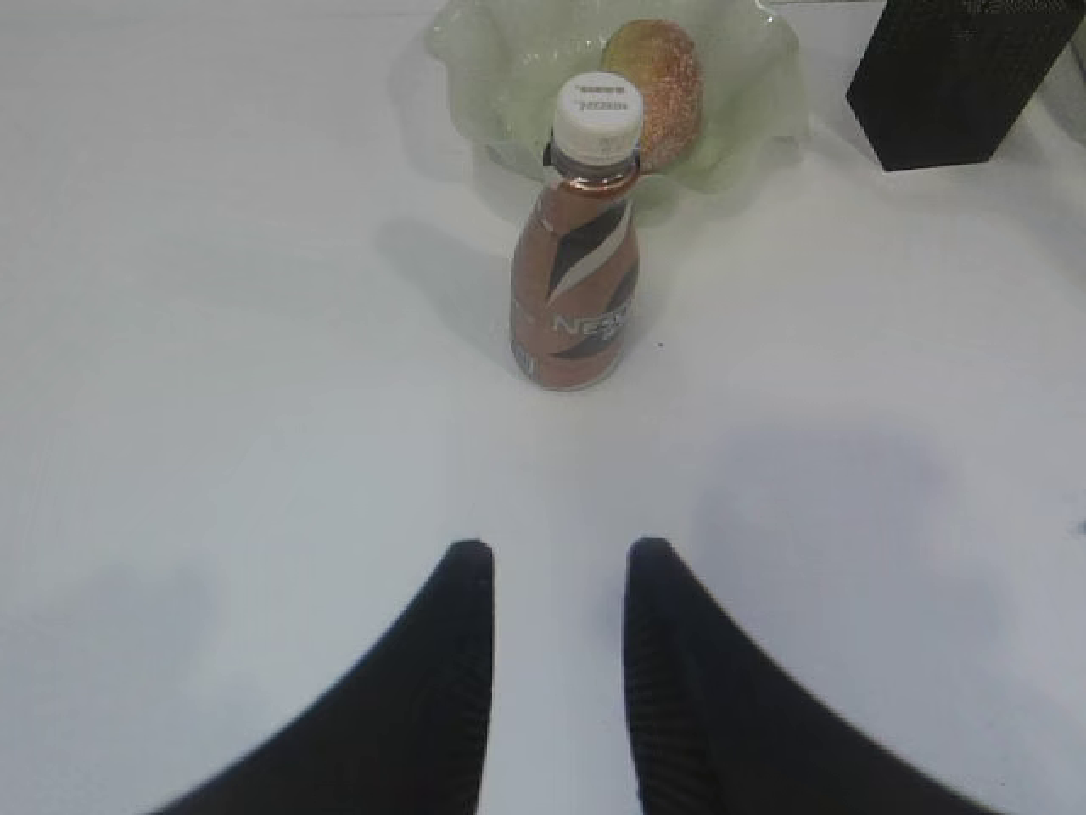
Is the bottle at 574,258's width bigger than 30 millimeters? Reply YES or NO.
YES.
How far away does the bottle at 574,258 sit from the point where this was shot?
The estimated depth of the bottle at 574,258 from the camera is 343 millimeters.
